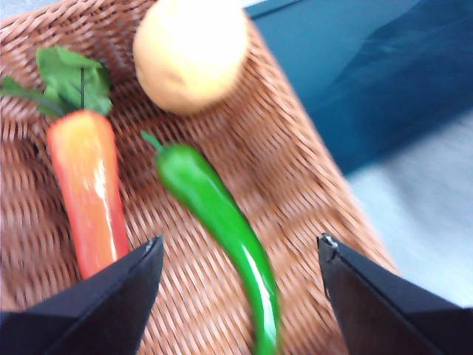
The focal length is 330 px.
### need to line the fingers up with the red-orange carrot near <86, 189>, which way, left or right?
left

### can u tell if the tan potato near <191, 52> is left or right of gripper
left

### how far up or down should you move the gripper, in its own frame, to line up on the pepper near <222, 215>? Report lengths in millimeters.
down by 25

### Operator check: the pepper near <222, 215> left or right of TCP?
left

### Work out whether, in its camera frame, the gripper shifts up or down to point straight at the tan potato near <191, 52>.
up

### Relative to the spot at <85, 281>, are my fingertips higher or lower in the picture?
higher

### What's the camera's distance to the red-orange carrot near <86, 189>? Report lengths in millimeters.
201

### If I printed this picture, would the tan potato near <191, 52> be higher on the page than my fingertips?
yes

